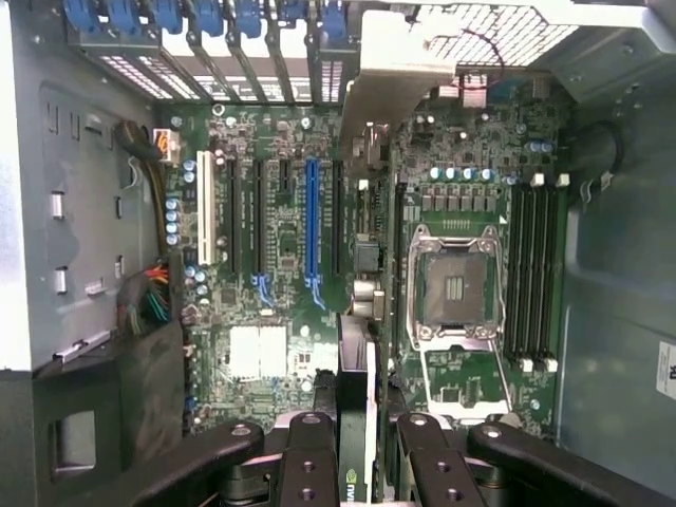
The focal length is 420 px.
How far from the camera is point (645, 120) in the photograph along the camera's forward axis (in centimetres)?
25.2

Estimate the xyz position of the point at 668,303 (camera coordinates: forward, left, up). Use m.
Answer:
(0.234, -0.189, -0.026)

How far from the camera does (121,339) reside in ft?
0.832

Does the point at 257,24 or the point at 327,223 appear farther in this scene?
the point at 327,223

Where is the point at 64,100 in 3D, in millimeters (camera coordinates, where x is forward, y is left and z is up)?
(212, 140, 81)

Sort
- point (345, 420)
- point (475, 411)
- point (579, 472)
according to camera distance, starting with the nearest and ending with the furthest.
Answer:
point (579, 472) → point (345, 420) → point (475, 411)

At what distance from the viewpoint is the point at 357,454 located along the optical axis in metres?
0.126

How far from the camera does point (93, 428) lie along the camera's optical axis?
0.691 ft

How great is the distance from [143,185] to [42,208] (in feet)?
0.364

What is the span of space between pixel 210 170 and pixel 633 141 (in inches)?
11.46

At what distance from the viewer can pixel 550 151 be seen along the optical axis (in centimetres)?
32.9

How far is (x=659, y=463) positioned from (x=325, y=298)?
233 millimetres

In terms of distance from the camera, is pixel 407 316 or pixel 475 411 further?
pixel 407 316

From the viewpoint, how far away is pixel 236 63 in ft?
0.784

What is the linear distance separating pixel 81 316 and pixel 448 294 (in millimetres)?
256

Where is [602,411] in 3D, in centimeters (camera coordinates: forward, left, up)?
(29.1, -18.8, -10.8)

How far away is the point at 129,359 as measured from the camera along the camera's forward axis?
23.3cm

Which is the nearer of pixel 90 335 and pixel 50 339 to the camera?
pixel 50 339

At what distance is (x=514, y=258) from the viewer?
33.4 centimetres

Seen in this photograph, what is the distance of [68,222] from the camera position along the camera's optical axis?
21.6cm

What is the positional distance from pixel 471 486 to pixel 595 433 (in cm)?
28.8

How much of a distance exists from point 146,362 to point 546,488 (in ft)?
0.764

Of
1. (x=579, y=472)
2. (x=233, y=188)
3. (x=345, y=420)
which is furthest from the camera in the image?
(x=233, y=188)
